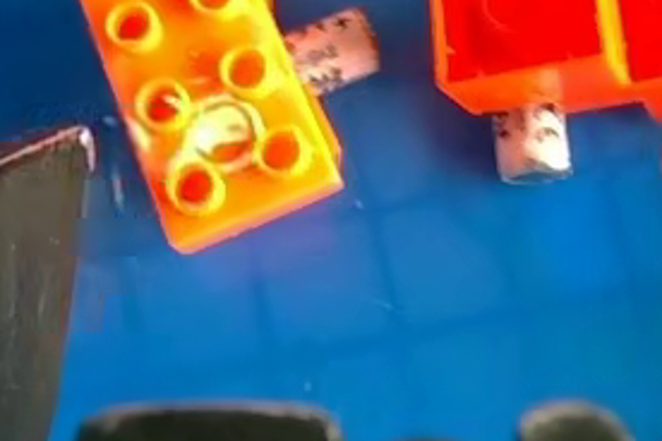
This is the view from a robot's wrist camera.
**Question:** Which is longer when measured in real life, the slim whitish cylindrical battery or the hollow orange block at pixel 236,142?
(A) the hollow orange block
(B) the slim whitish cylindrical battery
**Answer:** (A) the hollow orange block

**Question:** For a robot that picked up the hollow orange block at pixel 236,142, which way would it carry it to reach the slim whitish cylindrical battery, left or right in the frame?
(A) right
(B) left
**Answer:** (A) right

